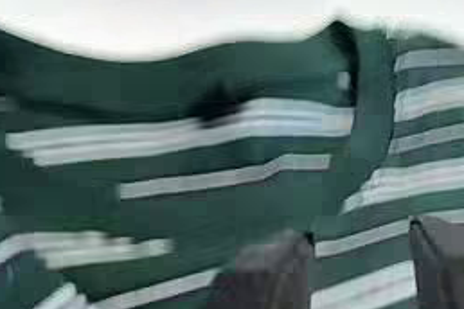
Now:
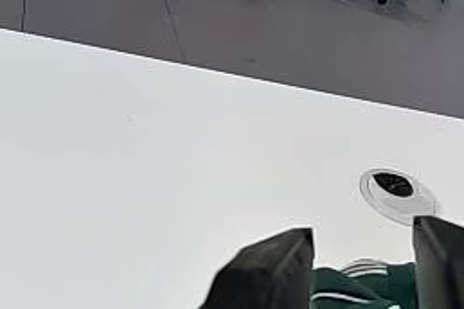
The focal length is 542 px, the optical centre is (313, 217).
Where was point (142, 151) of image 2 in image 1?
out of view
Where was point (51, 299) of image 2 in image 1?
out of view
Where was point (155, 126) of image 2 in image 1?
out of view
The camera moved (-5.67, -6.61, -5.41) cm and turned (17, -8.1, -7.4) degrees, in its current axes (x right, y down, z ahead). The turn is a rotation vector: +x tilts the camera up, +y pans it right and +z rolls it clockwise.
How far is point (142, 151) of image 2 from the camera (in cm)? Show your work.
Same point in image 1: out of view, so can't triangulate
Estimated depth ≈ 36.1 cm
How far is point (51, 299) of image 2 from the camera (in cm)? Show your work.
Same point in image 1: out of view, so can't triangulate
Estimated depth ≈ 25.0 cm
